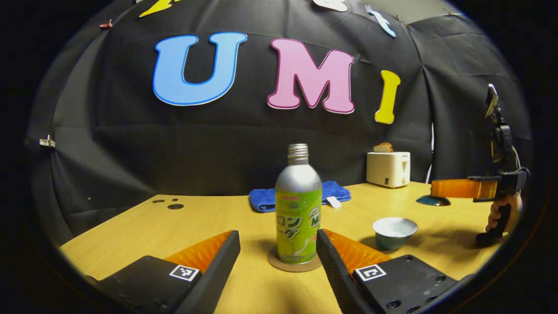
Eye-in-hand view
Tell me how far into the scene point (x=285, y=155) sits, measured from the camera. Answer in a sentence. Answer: The distance from the camera to point (x=285, y=155) comes out to 564 millimeters.
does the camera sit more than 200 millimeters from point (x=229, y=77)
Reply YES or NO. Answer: YES
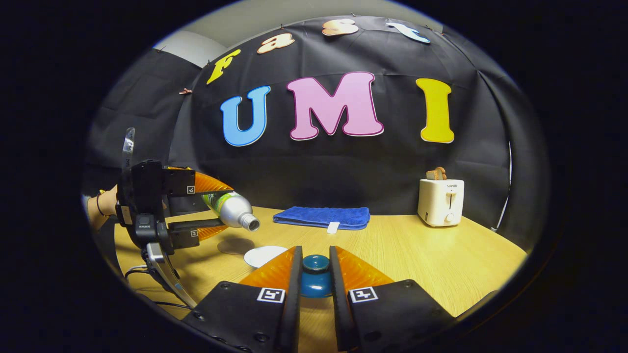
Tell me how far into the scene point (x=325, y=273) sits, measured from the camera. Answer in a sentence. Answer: The distance from the camera to point (x=325, y=273) comes out to 105 millimeters.
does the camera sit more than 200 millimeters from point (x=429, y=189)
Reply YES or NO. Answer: YES
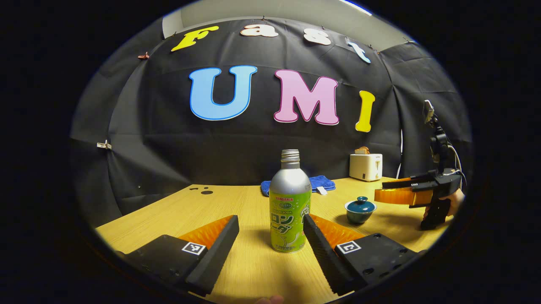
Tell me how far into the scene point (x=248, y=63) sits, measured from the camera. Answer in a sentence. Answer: The distance from the camera to point (x=248, y=63) comes out to 484 millimeters.
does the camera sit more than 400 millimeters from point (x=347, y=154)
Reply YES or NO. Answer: YES
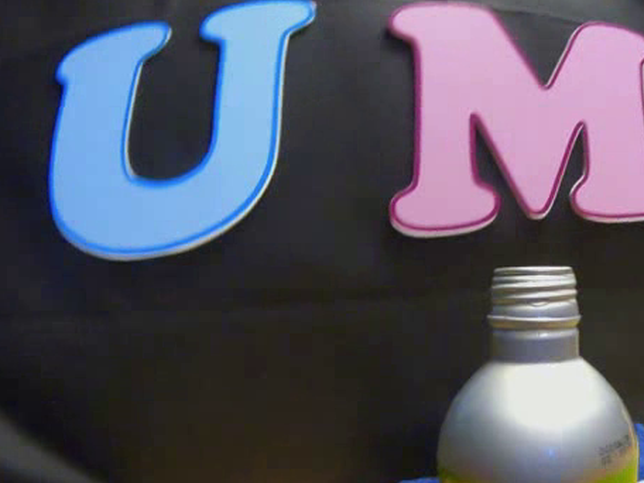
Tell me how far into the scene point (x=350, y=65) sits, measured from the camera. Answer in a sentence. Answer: The distance from the camera to point (x=350, y=65) comes out to 464 millimeters.
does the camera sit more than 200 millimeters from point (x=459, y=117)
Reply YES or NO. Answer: YES
